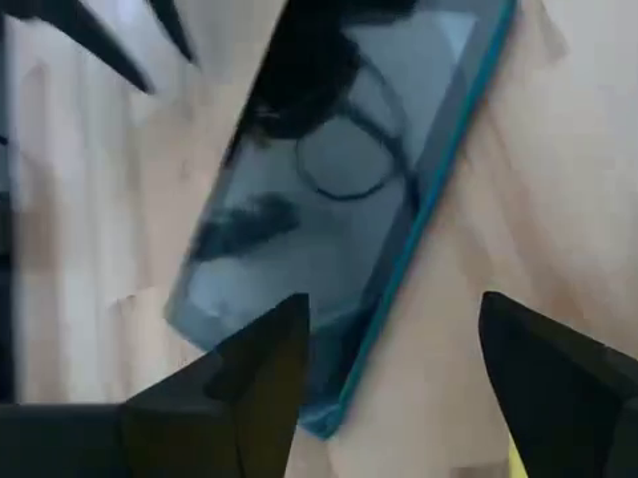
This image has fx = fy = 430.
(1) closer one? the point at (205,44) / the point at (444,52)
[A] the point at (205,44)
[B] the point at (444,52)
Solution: [B] the point at (444,52)
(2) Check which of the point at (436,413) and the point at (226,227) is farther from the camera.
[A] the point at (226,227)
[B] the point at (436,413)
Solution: [A] the point at (226,227)
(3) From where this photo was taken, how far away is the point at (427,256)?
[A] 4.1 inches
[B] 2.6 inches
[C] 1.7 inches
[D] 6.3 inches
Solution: [D] 6.3 inches
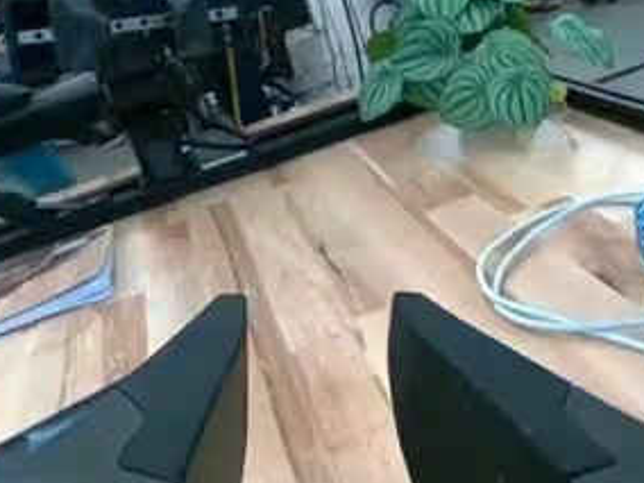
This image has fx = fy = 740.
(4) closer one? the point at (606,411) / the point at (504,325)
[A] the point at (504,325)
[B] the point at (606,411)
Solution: [B] the point at (606,411)
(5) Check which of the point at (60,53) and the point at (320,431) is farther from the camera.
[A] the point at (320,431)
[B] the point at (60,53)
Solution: [B] the point at (60,53)
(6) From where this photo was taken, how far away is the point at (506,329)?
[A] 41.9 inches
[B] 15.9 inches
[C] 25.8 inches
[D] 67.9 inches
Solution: [B] 15.9 inches
